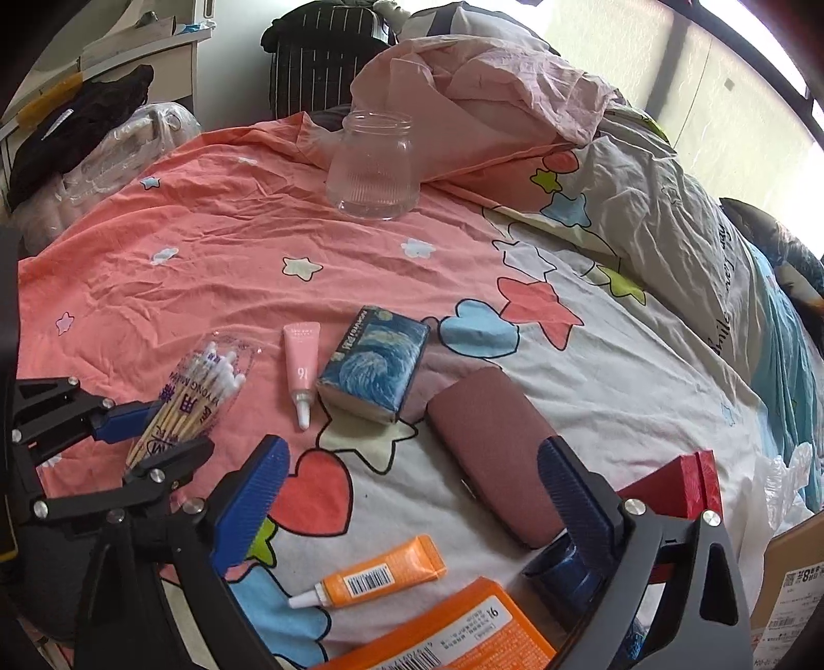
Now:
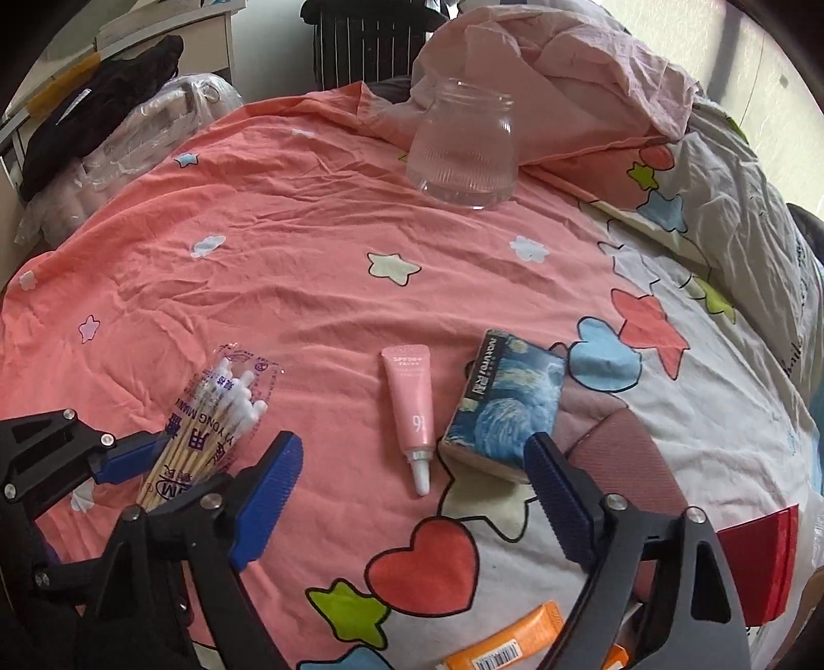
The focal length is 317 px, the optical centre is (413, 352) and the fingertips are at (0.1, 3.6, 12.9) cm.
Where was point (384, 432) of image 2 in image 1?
[280, 384]
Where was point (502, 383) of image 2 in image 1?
[366, 341]
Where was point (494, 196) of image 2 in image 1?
[400, 208]
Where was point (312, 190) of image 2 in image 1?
[249, 210]
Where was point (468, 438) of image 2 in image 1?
[334, 379]
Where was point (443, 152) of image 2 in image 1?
[354, 174]
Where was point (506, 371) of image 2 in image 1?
[370, 332]
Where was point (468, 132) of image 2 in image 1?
[374, 155]
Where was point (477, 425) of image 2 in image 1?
[341, 370]
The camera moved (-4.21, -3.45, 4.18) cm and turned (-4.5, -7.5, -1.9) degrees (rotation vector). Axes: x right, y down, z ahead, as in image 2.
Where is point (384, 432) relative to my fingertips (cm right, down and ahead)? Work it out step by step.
In image 1: (280, 384)
Lens distortion: small
With the camera's turn undone = (280, 384) rotated by (4.5, 7.5, 1.9) degrees = (326, 355)
Parallax in y = 355 − 432 = -77 px
Pixels from centre = 355 − 352 = 3 px
Depth = (focal length × move down − pixels from centre × move ahead) ÷ parallax = (317 × (-3.45) − 3 × 4.18) ÷ (-77) = (-1093.65 − 12.54) ÷ (-77) = -1106.19 ÷ (-77) = 14.4 cm
Right of the camera = (x − centre x) × depth ÷ focal length = (384 − 413) × 14.4 ÷ 317 = -1.3 cm
Down from the camera = (y − centre y) × depth ÷ focal length = (432 − 352) × 14.4 ÷ 317 = 3.6 cm
From the fingertips = (right, down, depth) − fingertips = (-1.3, 3.6, 14.4) − (0.1, 3.6, 12.9) = (-1.4, 0.0, 1.5) cm
Between the fingers? maybe
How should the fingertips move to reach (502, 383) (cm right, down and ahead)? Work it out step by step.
In image 1: (366, 341)
Lens distortion: small
With the camera's turn undone = (366, 341) rotated by (4.5, 7.5, 1.9) degrees = (408, 315)
Parallax in x = 408 − 502 = -94 px
Pixels from centre = 408 − 413 = -5 px
Depth = (focal length × move right − pixels from centre × move ahead) ÷ parallax = (317 × (-4.21) − (-5) × 4.18) ÷ (-94) = (-1334.57 − (-20.9)) ÷ (-94) = -1313.67 ÷ (-94) = 14.0 cm
Right of the camera ≈ 4.1 cm
Down from the camera ≈ 1.4 cm
From the fingertips = (right, down, depth) − fingertips = (4.1, 1.4, 14.0) − (0.1, 3.6, 12.9) = (4.0, -2.2, 1.1) cm
Between the fingers? no
